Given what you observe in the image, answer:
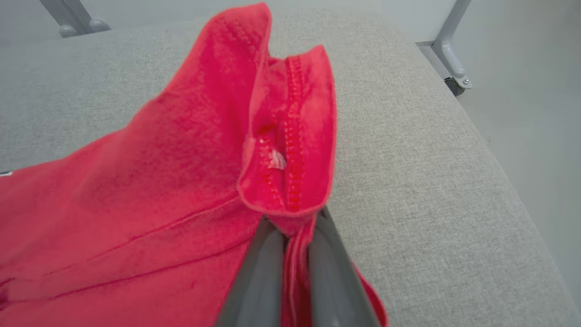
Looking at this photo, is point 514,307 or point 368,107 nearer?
point 514,307

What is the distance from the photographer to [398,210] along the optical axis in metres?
0.178

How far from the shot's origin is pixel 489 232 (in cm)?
17.9

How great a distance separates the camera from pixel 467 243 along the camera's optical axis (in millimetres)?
171

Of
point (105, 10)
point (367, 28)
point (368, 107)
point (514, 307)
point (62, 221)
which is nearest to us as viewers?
point (62, 221)

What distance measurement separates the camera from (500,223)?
0.606ft

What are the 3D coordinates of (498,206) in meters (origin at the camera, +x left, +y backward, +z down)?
(-0.170, -0.193, 0.035)

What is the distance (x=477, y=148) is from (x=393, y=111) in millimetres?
84

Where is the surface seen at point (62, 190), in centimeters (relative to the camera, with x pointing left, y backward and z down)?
(13.9, -13.9, 1.6)

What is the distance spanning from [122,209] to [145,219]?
16 mm

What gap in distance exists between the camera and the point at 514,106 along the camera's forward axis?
715 mm

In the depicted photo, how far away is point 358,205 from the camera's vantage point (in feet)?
0.582

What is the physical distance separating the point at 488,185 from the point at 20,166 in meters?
0.384

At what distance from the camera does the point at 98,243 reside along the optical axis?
0.410 feet

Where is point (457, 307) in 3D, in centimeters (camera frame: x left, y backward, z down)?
(-10.8, -15.2, 9.4)

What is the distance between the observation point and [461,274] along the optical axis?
0.161 m

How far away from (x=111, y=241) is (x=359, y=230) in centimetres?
15.3

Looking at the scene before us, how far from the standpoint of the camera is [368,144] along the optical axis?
0.206 m

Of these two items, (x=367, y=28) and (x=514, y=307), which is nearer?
(x=514, y=307)

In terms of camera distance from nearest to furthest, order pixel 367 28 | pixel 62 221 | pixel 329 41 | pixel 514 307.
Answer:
pixel 62 221 → pixel 514 307 → pixel 329 41 → pixel 367 28

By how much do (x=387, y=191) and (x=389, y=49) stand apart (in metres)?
0.191

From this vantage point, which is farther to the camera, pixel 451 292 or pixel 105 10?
pixel 105 10
